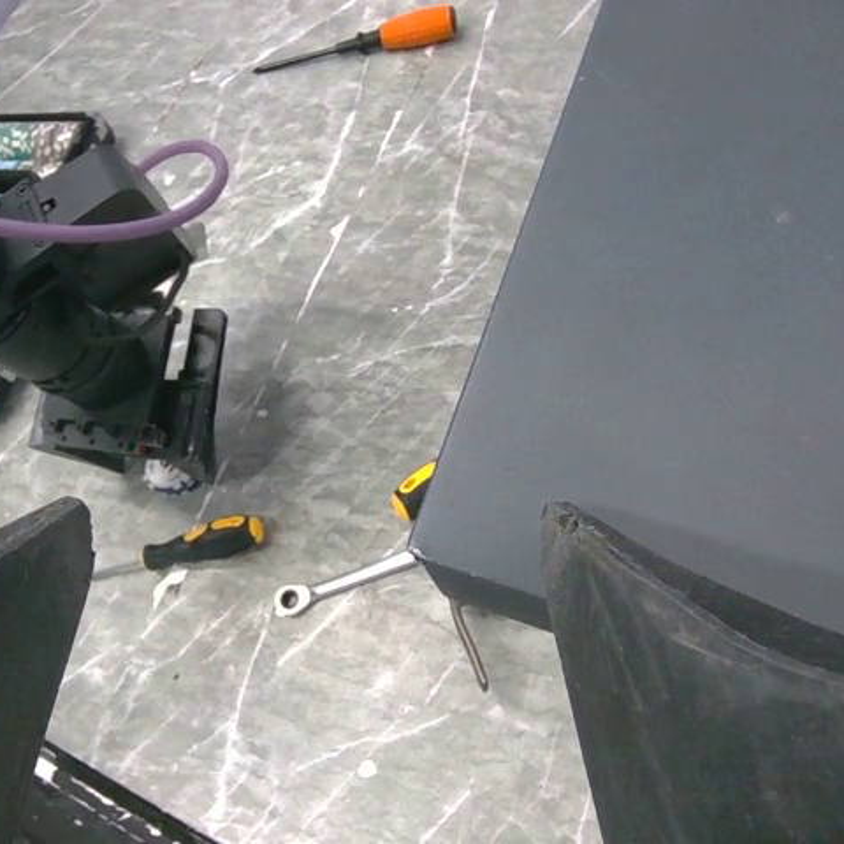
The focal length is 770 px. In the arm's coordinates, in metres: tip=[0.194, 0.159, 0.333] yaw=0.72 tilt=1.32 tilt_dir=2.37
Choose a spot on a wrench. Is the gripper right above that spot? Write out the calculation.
Wrench: at (298, 596)
Spot straight below the gripper: (483, 681)
Offset right in the picture ≈ -0.116 m
Offset up in the picture ≈ 0.057 m
Picture right, in the arm's axes = (cos(yaw), sin(yaw)) = (cos(0.72), sin(0.72)) = (0.752, 0.659)
Picture up, in the arm's axes = (-sin(yaw), cos(yaw)) = (-0.659, 0.752)
Move = offset right × picture right + offset up × picture up = -0.116 × (0.752, 0.659) + 0.057 × (-0.659, 0.752) = (-0.125, -0.034) m
Target = tip + move = (0.194, 0.159) + (-0.125, -0.034) = (0.069, 0.125) m
Length of the move = √((-0.125)² + (-0.034)²) = 0.130 m
Lined up (within 0.02 m)? 0.130 ≥ 0.02, so no
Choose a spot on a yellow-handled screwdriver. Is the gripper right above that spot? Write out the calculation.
Yellow-handled screwdriver: at (231, 535)
Spot straight below the gripper: (483, 681)
Offset right in the picture ≈ -0.154 m
Offset up in the picture ≈ 0.094 m
Picture right, in the arm's axes = (cos(yaw), sin(yaw)) = (cos(0.72), sin(0.72)) = (0.752, 0.659)
Picture up, in the arm's axes = (-sin(yaw), cos(yaw)) = (-0.659, 0.752)
Move = offset right × picture right + offset up × picture up = -0.154 × (0.752, 0.659) + 0.094 × (-0.659, 0.752) = (-0.178, -0.031) m
Target = tip + move = (0.194, 0.159) + (-0.178, -0.031) = (0.016, 0.128) m
Length of the move = √((-0.178)² + (-0.031)²) = 0.181 m
Lined up (within 0.02 m)? 0.181 ≥ 0.02, so no
